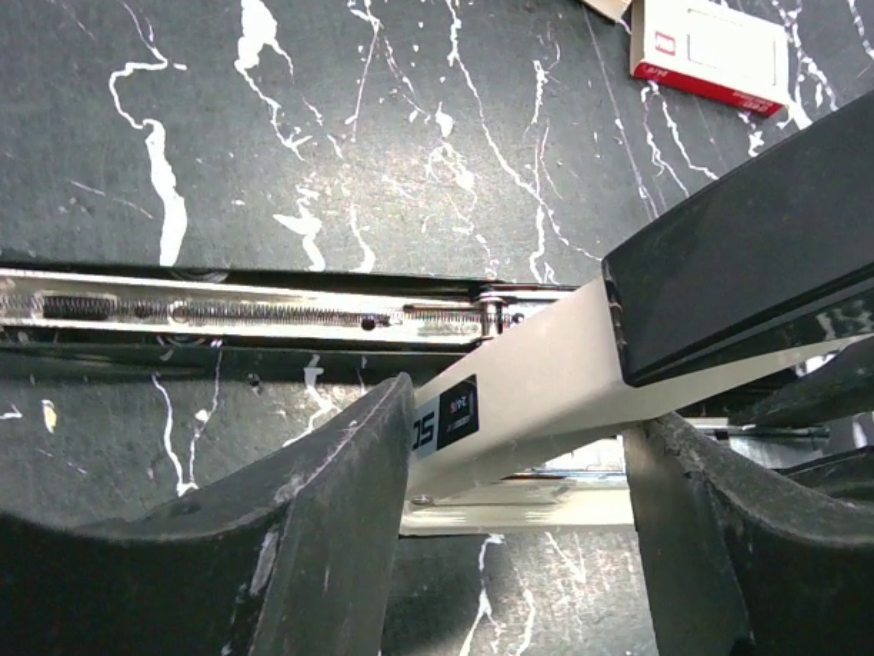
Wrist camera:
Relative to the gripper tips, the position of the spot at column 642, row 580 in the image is lower.
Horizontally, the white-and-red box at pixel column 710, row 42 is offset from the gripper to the right.
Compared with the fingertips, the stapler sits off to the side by 0.4 centimeters to the right.
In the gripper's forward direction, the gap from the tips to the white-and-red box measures 16.8 centimeters.
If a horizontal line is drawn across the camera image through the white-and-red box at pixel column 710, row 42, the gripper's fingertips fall below it.
